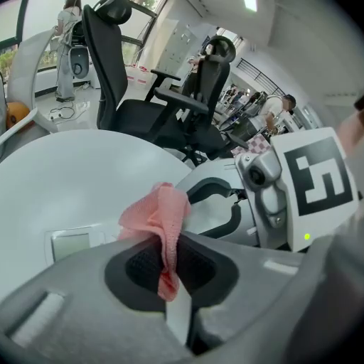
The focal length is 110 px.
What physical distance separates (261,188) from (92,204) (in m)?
0.192

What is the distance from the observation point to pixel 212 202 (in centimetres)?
22.3

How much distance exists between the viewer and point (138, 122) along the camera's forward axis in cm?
54.6

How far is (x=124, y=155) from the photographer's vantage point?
0.169 meters

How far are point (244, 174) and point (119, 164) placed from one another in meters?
0.176

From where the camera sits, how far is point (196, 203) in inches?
7.84

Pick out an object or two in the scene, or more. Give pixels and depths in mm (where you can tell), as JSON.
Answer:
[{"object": "small flat rectangle", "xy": [75, 243]}, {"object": "pink cloth", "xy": [158, 220], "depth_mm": 89}, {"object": "black office chair", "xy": [106, 71]}]

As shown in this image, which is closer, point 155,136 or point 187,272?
point 187,272

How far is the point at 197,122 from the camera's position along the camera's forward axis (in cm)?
72.4

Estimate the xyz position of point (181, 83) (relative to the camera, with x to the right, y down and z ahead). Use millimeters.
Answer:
(72, -2873, 2476)

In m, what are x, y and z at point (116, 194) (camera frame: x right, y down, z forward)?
(-0.093, 0.018, 0.135)

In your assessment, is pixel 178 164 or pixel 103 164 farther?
pixel 178 164

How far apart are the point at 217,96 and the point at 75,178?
72.2 centimetres

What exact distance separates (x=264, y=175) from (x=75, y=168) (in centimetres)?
23.2

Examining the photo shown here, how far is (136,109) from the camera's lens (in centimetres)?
61.9

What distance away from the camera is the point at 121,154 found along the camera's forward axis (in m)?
0.167

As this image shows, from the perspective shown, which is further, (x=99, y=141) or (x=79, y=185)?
(x=99, y=141)

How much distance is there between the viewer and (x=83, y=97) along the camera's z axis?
0.972 meters
